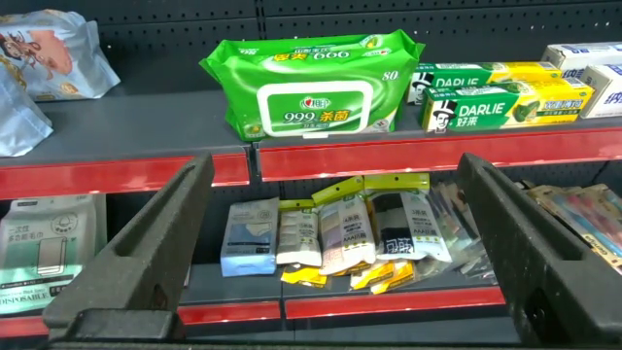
For the green pack at (312, 87), the width is 4.1 inches.
Based on the photo, the length of the green pack at (312, 87) is estimated at 7.3 inches.
The true width of the pale blue packet at (249, 242) is 4.6 inches.
In the depth comparison of the pale blue packet at (249, 242) and the green pack at (312, 87), the closer one is the green pack.
The longest side of the pale blue packet at (249, 242) is approximately 7.1 inches.
